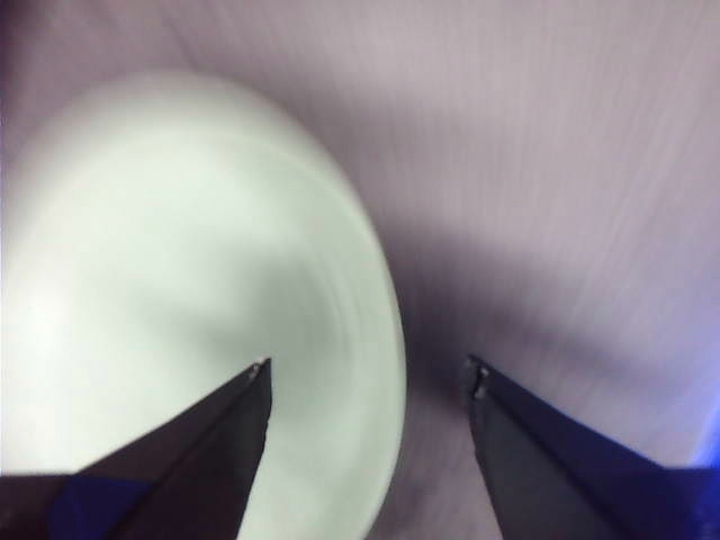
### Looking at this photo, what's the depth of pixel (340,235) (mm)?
190

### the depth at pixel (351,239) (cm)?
18.9

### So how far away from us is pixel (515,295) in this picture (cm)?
17.8

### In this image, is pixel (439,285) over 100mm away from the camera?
Yes

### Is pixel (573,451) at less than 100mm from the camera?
Yes

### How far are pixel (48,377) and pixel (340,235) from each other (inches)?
6.0

